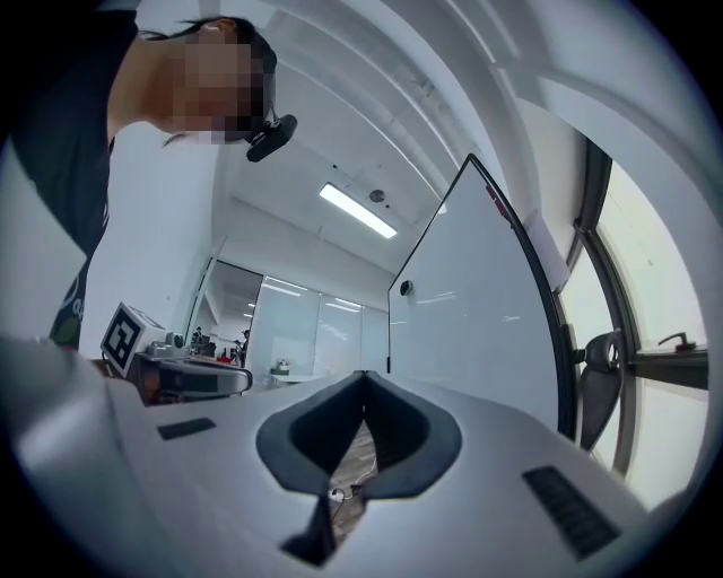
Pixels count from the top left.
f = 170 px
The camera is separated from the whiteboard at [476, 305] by 17.5 in.
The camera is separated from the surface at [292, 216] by 107.5 in.
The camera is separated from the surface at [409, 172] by 78.0 in.
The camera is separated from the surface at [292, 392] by 2.8 in.
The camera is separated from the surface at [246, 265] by 93.9 in.
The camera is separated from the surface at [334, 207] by 101.8 in.
